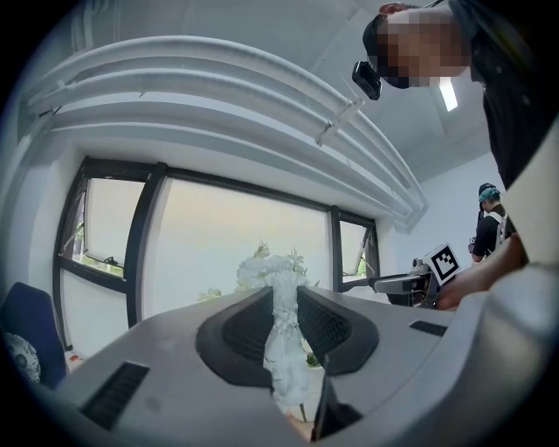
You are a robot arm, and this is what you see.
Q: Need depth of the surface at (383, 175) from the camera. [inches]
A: 39.5 inches
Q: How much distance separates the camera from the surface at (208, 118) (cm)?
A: 65.3 centimetres
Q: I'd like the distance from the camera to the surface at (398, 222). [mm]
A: 1250 millimetres
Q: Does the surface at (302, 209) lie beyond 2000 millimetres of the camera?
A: nope
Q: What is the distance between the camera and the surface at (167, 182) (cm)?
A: 78.0 centimetres
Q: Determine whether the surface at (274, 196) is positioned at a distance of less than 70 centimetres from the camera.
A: nope
